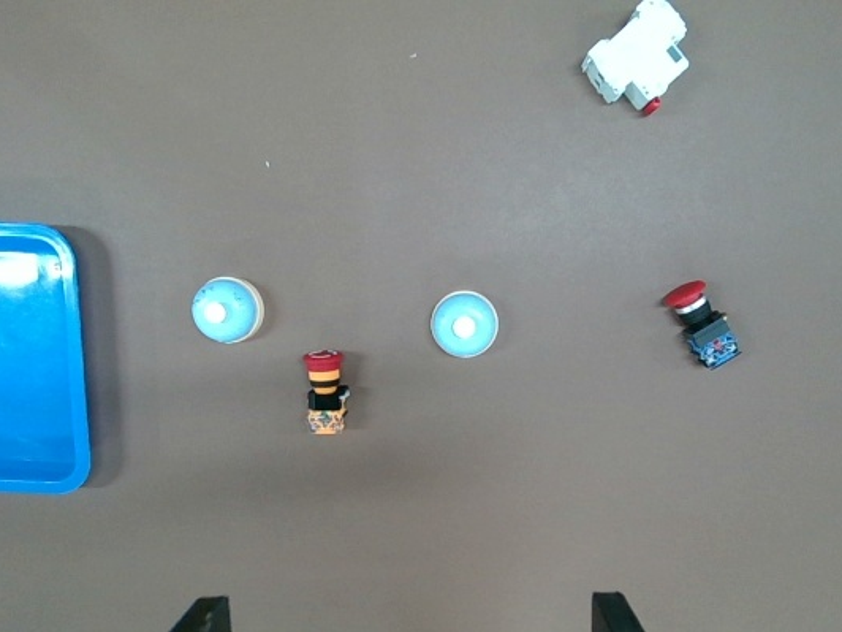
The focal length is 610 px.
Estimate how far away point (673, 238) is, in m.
0.575
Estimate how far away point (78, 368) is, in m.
0.584
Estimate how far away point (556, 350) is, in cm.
59.8
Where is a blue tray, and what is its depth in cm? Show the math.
Location: (13, 373)
Endpoints: (15, 224), (15, 490)
Span in pixels = 490 − 224 = 266 px
Physical span ≈ 26.2 cm
Depth = focal length × physical span ÷ span in pixels = 610 × 26.2 ÷ 266 = 60.1 cm
